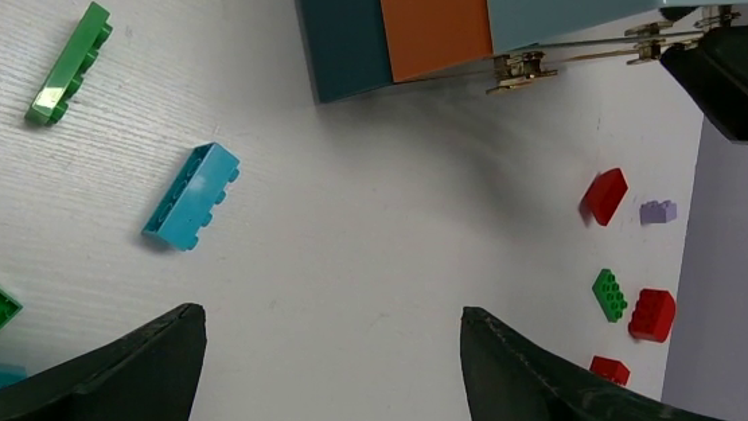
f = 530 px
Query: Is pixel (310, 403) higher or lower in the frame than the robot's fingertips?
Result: Lower.
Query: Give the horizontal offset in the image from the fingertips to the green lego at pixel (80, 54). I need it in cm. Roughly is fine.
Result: 13 cm to the left.
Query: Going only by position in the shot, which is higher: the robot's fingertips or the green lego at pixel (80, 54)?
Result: The green lego at pixel (80, 54).
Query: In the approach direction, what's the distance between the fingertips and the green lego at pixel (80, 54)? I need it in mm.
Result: 166 mm.
